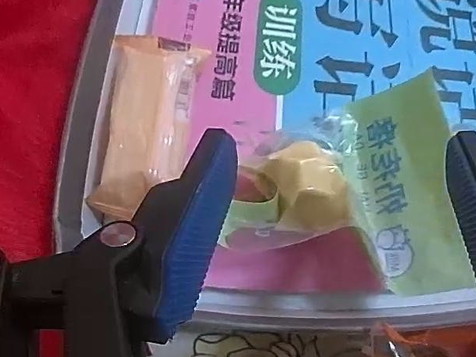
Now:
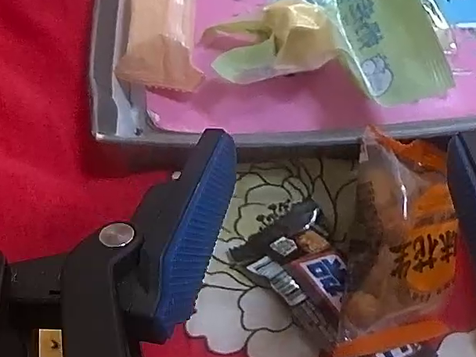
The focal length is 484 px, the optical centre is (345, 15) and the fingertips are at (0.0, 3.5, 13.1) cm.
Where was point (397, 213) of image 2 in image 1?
out of view
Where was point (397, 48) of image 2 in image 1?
[422, 223]
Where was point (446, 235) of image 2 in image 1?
out of view
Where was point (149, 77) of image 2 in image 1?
[125, 214]
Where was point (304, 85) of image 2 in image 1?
[308, 251]
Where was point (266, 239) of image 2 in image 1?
out of view
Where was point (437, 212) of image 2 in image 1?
out of view
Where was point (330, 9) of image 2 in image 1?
[348, 158]
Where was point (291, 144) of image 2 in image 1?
[285, 327]
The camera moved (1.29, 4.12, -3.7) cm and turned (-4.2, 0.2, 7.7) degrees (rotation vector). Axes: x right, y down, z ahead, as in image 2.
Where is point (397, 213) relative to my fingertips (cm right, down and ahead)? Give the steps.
Match in image 1: out of view, so can't triangulate
Depth by eye ≈ 15.1 cm
Right of the camera ≈ 1.7 cm
Down from the camera ≈ 6.6 cm
From the fingertips = (right, down, depth) − fingertips = (1.7, 6.6, 15.1) − (0.0, 3.5, 13.1) = (1.7, 3.1, 2.0) cm
Between the fingers? no
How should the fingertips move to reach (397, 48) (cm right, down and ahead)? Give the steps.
Match in image 1: (422, 223)
Lens distortion: too large to triangulate
Depth by eye ≈ 19.2 cm
Right of the camera = (x − centre x) × depth ÷ focal length = (397 − 345) × 19.2 ÷ 484 = 2.1 cm
Down from the camera = (y − centre y) × depth ÷ focal length = (48 − 15) × 19.2 ÷ 484 = 1.3 cm
From the fingertips = (right, down, depth) − fingertips = (2.1, 1.3, 19.2) − (0.0, 3.5, 13.1) = (2.1, -2.2, 6.1) cm
Between the fingers? no
